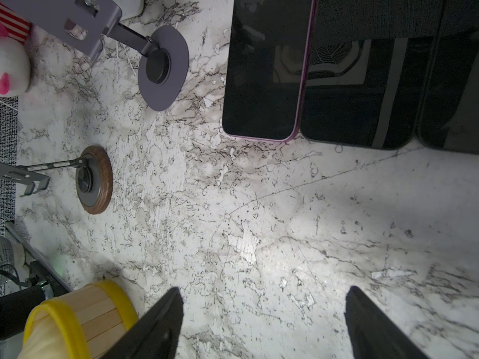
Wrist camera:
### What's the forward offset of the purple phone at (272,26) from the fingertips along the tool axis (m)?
Around 0.132 m forward.

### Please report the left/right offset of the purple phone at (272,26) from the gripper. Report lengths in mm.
Best guess: 10 mm right.

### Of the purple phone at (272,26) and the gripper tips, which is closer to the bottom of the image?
The gripper tips are closer to the bottom edge than the purple phone at (272,26).

